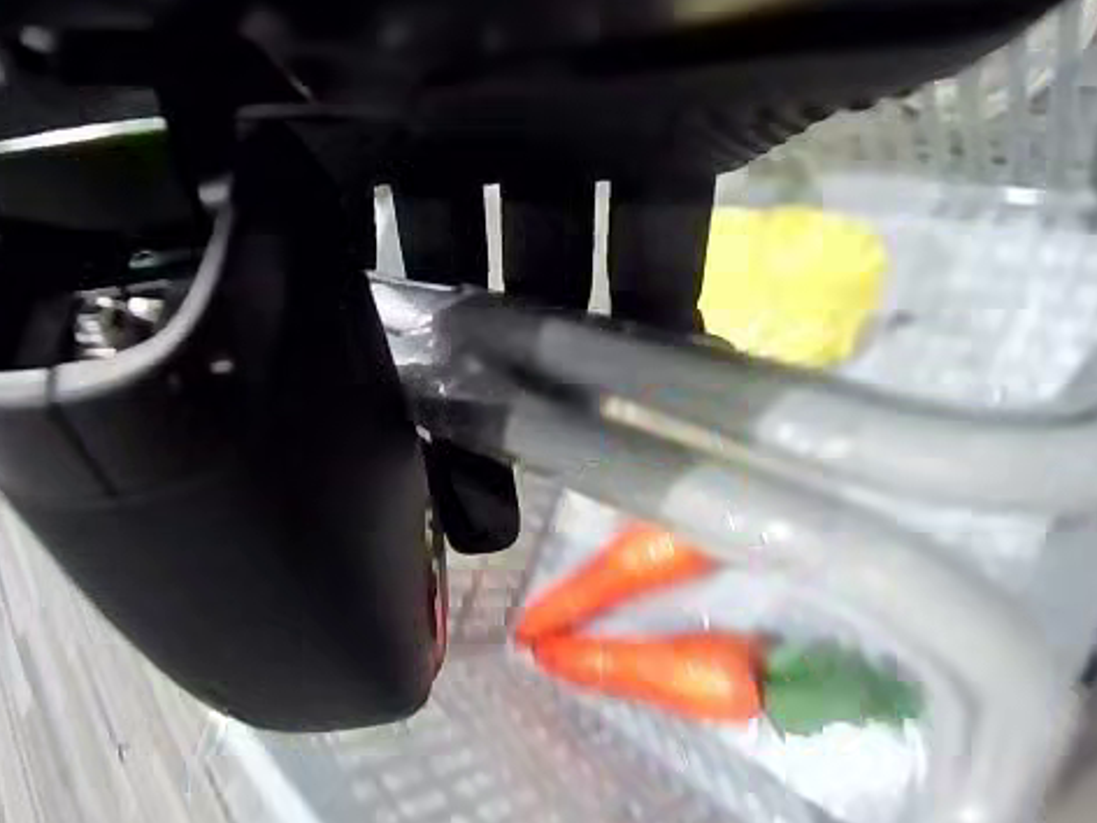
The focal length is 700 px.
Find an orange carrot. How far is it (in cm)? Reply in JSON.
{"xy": [700, 677], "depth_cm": 31.8}
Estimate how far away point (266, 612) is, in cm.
6.8
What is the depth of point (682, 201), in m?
0.096
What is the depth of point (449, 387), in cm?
9.9
